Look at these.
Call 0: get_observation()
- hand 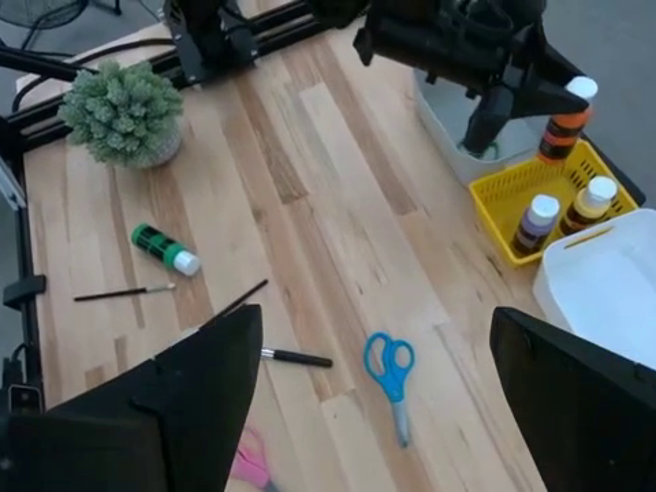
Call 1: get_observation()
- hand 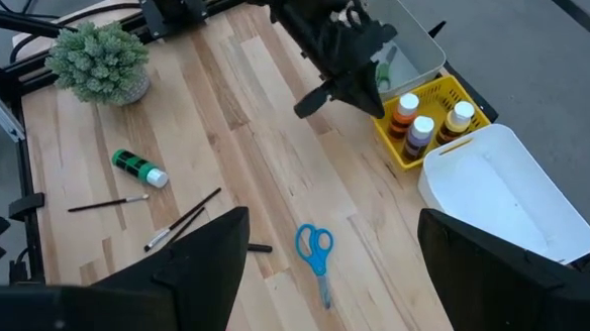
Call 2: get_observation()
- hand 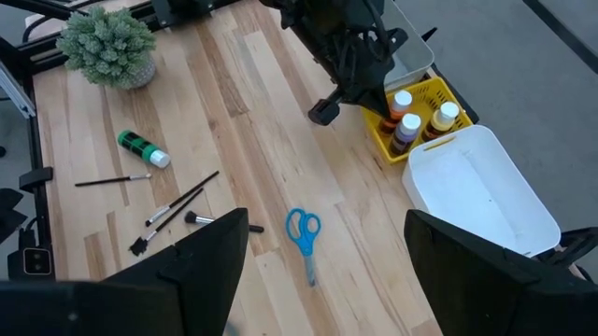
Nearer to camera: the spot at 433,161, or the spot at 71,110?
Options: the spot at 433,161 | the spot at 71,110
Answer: the spot at 433,161
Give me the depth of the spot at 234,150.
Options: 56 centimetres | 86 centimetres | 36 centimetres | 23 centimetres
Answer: 56 centimetres
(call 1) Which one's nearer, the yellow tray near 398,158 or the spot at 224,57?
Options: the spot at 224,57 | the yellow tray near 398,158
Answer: the yellow tray near 398,158
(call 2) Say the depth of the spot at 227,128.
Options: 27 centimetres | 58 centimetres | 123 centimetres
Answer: 58 centimetres
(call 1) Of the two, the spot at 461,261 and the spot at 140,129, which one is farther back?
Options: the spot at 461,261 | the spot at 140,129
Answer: the spot at 140,129
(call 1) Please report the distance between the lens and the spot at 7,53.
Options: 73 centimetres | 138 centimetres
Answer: 73 centimetres
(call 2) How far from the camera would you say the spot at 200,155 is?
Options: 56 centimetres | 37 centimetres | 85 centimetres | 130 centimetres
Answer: 56 centimetres
